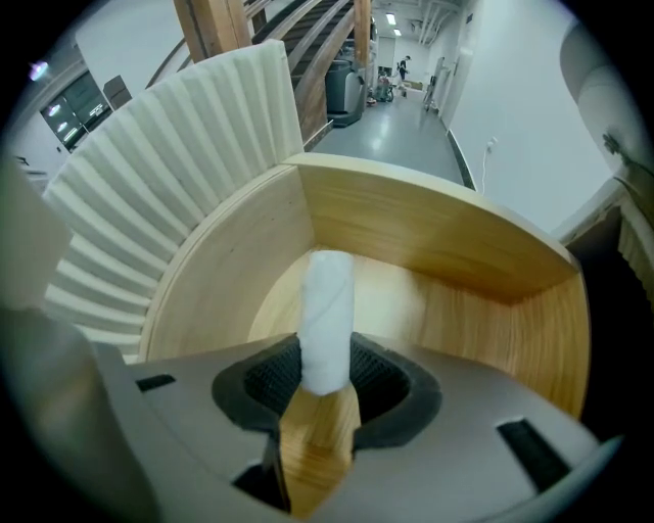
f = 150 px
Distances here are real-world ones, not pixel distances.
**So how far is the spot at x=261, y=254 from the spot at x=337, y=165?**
9.2 cm

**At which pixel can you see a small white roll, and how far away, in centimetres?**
x=327, y=307, 9.0 cm

